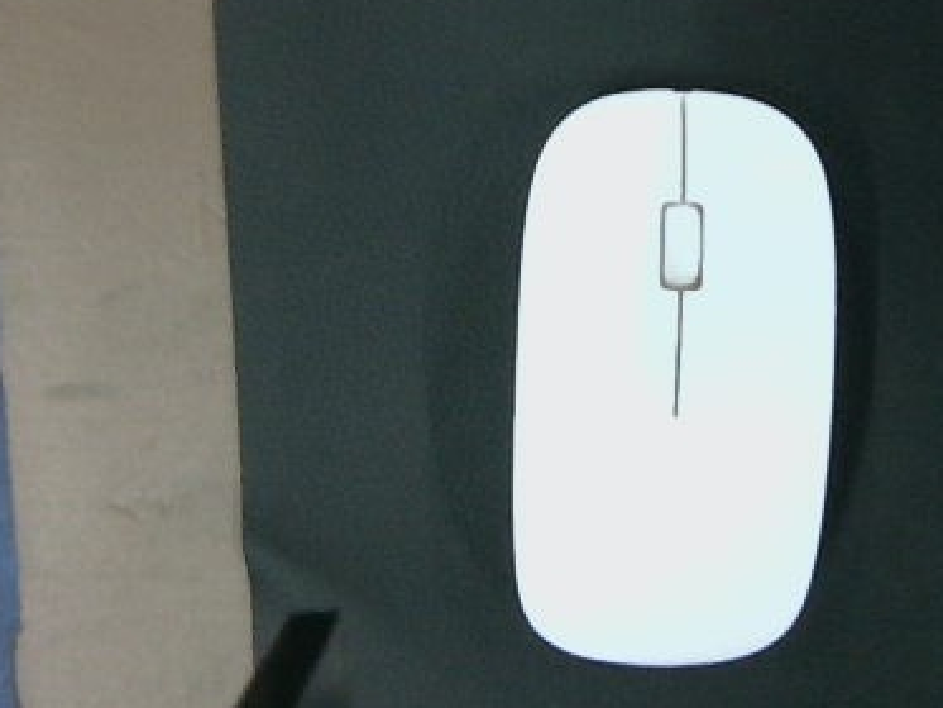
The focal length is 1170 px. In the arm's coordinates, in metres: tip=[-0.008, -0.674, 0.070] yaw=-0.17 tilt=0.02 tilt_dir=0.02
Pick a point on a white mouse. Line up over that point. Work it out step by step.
White mouse: at (676, 370)
Where the gripper would land: (672, 490)
Offset right in the image ≈ 0.000 m
Offset up in the image ≈ 0.023 m
Image right, in the arm's axes = (cos(yaw), sin(yaw)) = (cos(-0.17), sin(-0.17)) = (0.986, -0.169)
Image up, in the arm's axes = (-sin(yaw), cos(yaw)) = (0.169, 0.986)
Move = offset right × image right + offset up × image up = 0.000 × (0.986, -0.169) + 0.023 × (0.169, 0.986) = (0.004, 0.023) m
Target = tip + move = (-0.008, -0.674) + (0.004, 0.023) = (-0.004, -0.651) m
Distance to move = √(0.004² + 0.023²) = 0.023 m
Already lined up (within 0.02 m)? 0.023 ≥ 0.02, so no
